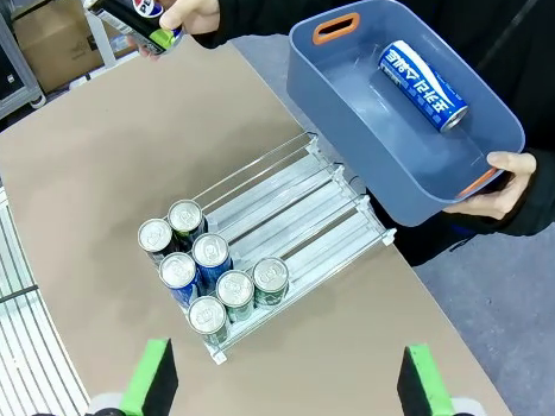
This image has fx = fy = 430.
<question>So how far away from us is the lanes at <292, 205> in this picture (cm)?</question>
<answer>It's 77.3 centimeters away.</answer>
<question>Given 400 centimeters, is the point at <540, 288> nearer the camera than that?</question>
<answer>yes</answer>
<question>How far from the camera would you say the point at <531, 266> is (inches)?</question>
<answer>That's 68.3 inches.</answer>
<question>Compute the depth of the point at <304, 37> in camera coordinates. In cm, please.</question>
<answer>51.3 centimeters, roughly.</answer>
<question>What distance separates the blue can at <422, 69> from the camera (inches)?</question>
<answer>It's about 20.4 inches away.</answer>
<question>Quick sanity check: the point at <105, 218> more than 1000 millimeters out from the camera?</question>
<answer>no</answer>
